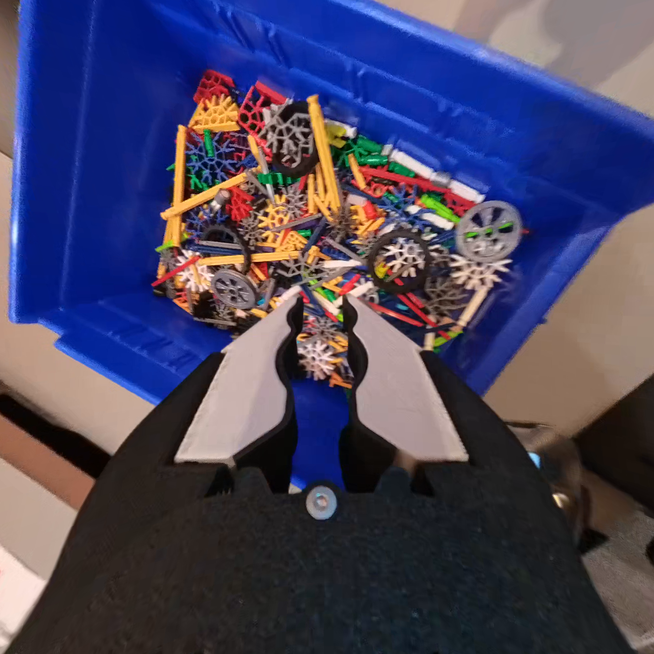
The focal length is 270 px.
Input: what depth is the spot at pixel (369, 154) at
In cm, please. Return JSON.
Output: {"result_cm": 18.4}
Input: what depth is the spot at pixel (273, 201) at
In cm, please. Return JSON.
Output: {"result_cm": 20.7}
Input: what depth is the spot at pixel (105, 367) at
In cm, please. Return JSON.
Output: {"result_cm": 17.2}
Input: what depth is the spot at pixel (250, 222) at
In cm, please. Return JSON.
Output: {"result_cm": 21.7}
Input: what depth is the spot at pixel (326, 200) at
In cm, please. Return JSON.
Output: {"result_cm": 19.7}
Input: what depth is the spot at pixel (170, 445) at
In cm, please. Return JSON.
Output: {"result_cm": 6.5}
